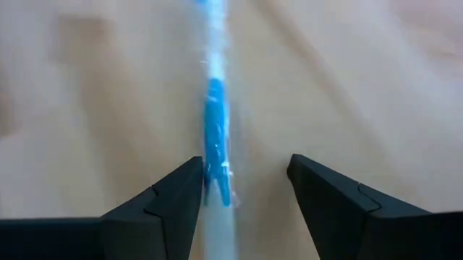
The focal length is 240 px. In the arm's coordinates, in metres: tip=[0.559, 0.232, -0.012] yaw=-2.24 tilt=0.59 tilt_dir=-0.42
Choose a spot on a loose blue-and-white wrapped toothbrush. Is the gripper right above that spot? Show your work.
Loose blue-and-white wrapped toothbrush: pixel (215, 123)
Where the gripper would land: (252, 167)
Gap right in the picture ≈ -0.014 m
Gap up in the picture ≈ 0.017 m
Picture right, in the arm's axes = (cos(yaw), sin(yaw)) = (cos(-2.24), sin(-2.24)) = (-0.620, -0.784)
Picture up, in the arm's axes = (-sin(yaw), cos(yaw)) = (0.784, -0.620)
Move = gap right × picture right + gap up × picture up = -0.014 × (-0.620, -0.784) + 0.017 × (0.784, -0.620) = (0.022, 0.000) m
New position = tip + move = (0.559, 0.232) + (0.022, 0.000) = (0.581, 0.232) m
Distance to move = √(0.022² + 0.000²) = 0.022 m
Lined up (within 0.02 m)? 0.022 ≥ 0.02, so no
